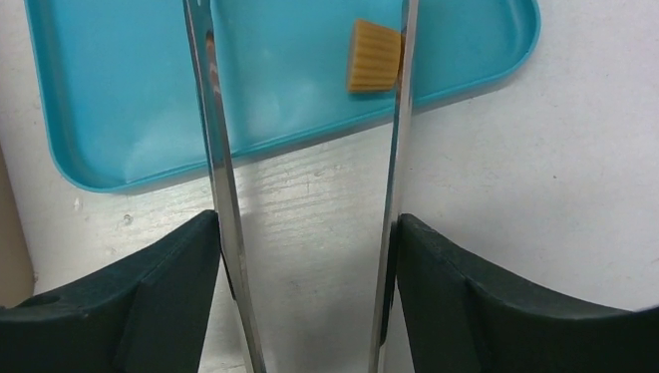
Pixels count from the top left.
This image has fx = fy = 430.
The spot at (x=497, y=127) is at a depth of 15.9cm.
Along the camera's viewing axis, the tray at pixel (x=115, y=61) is 16.9cm out.
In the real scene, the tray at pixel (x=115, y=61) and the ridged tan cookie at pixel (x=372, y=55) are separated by 10.4cm, point to point.
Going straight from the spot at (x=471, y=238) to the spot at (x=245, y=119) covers 9.3cm.
